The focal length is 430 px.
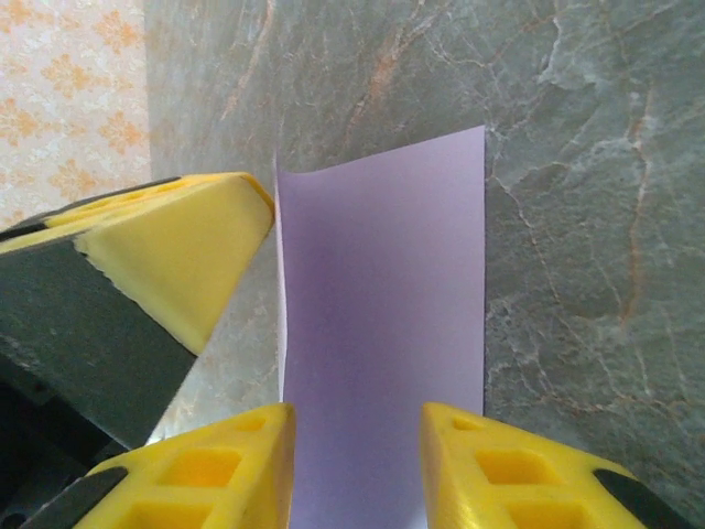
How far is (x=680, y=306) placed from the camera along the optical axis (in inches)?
2.86

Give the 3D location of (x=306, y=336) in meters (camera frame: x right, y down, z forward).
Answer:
(-0.022, 0.034, 0.191)

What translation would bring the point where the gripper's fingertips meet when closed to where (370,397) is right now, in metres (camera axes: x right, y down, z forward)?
(0.004, 0.013, 0.057)

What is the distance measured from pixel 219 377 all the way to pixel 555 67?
31.6 cm

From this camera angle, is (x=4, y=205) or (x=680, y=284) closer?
(x=680, y=284)

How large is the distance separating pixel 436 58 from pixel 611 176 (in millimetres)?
60

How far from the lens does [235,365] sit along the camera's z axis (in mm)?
295

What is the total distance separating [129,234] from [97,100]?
63.4cm

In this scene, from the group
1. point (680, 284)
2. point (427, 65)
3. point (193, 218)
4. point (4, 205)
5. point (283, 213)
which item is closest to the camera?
point (680, 284)

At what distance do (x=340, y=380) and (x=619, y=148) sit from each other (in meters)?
0.123

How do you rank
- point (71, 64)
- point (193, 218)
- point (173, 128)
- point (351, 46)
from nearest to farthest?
point (193, 218)
point (351, 46)
point (173, 128)
point (71, 64)

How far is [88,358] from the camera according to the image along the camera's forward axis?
0.094m

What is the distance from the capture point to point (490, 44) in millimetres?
103

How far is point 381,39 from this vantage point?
0.453 ft

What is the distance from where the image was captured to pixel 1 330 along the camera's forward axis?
3.53 inches

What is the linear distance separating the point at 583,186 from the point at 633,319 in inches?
1.06

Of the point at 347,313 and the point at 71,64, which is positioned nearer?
the point at 347,313

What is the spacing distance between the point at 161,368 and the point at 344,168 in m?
0.096

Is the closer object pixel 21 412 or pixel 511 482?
pixel 511 482

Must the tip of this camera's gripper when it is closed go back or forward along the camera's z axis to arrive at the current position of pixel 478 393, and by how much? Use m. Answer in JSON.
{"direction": "forward", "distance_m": 0.018}

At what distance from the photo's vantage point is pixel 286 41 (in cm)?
19.8

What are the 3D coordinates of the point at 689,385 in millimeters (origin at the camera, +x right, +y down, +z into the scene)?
(56, 21, 72)

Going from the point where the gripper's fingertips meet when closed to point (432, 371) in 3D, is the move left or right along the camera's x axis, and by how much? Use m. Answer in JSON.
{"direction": "right", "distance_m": 0.021}

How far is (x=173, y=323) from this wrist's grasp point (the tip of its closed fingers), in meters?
0.046

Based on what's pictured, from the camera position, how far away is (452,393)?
0.119 m

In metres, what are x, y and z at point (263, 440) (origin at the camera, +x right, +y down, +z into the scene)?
(-0.016, 0.030, 0.073)

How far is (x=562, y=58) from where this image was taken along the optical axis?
8.8 centimetres
